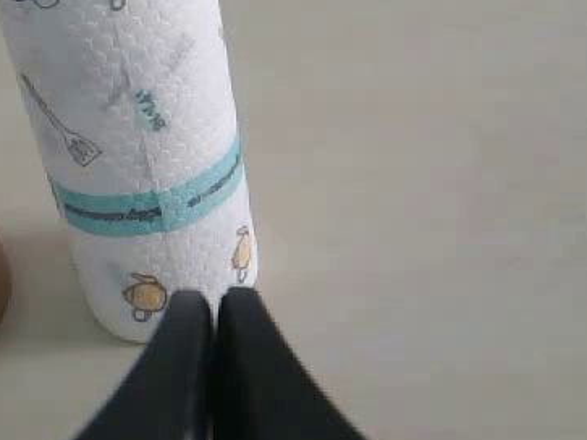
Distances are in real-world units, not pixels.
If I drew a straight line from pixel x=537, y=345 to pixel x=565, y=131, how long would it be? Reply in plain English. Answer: The direct distance between pixel x=537, y=345 and pixel x=565, y=131 works out to 150 millimeters.
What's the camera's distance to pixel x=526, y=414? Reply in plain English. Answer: Relative to the camera, pixel x=526, y=414 sits at a depth of 313 millimeters.
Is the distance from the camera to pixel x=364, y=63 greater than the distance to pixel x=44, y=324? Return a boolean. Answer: True
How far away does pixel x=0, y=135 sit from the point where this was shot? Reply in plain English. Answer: The picture puts pixel x=0, y=135 at a depth of 489 millimeters.
